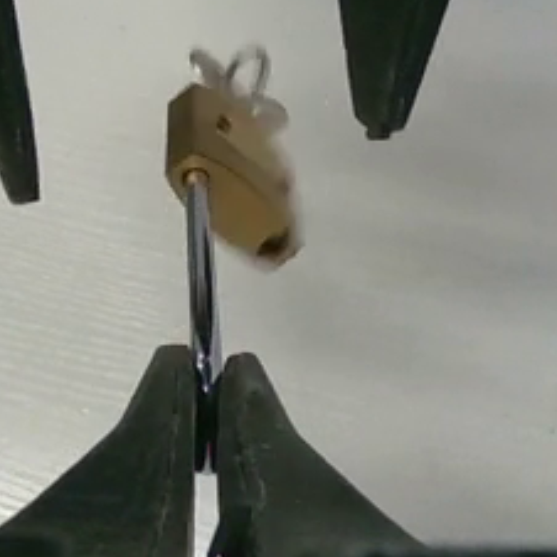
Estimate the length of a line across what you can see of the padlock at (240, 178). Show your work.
Real size ≈ 3.5 cm
Edges: (171, 104), (296, 237)
Size in the image = √((296 - 171)² + (237 - 104)²) = 183 px
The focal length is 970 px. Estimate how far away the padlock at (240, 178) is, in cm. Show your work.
Distance from the camera = focal length × real size / size in the image = 970 × 3.5 / 183 = 18.6 cm
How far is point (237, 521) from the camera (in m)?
0.085
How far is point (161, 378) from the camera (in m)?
0.131
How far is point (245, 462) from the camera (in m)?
0.099
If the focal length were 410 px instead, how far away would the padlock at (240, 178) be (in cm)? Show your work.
Distance from the camera = focal length × real size / size in the image = 410 × 3.5 / 183 = 7.8 cm
